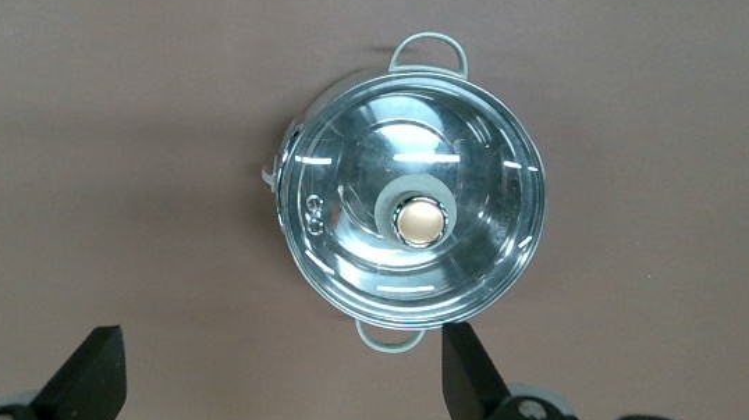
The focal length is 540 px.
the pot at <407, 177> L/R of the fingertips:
right
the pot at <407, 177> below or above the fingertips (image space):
above
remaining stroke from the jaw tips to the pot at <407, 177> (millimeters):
293
